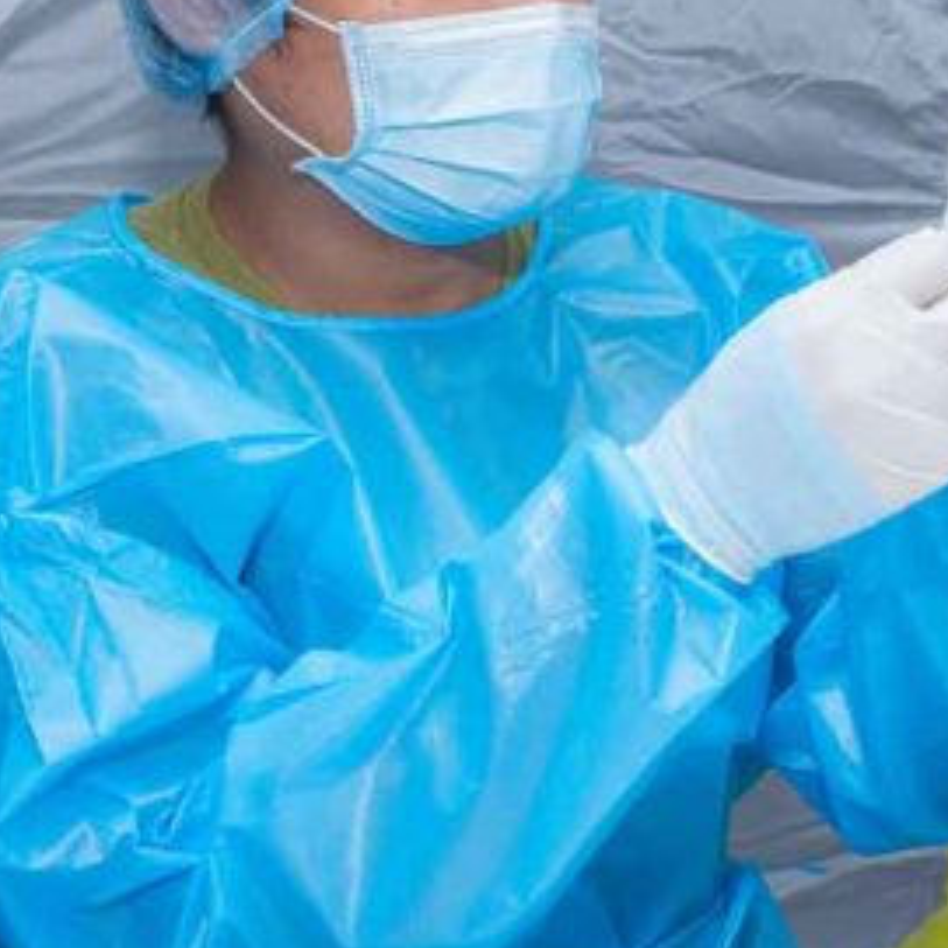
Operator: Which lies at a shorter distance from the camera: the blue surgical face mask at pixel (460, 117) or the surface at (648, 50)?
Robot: the blue surgical face mask at pixel (460, 117)
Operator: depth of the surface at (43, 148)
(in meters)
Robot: 2.11 m
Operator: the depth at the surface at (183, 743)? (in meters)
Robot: 1.54 m
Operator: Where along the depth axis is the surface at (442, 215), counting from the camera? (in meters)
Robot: 1.72 m
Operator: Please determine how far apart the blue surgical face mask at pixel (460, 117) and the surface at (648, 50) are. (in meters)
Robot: 0.66 m
